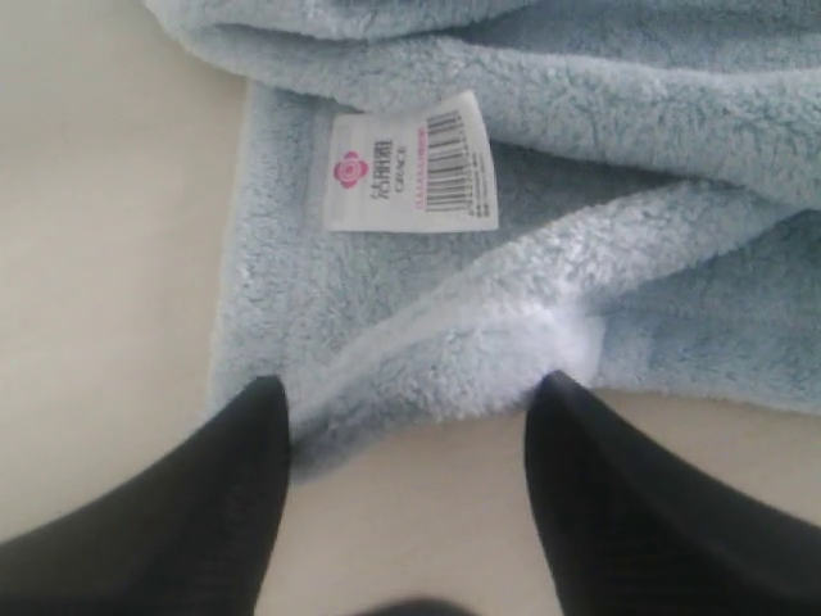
<question>Which direction, right or left, gets the label located at (414, 172) over to the towel located at (699, 193)?</question>
<answer>right</answer>
<question>Does a forward move of 2 inches take the gripper's fingertips past the towel located at (699, 193)? (yes/no)</question>
<answer>yes</answer>
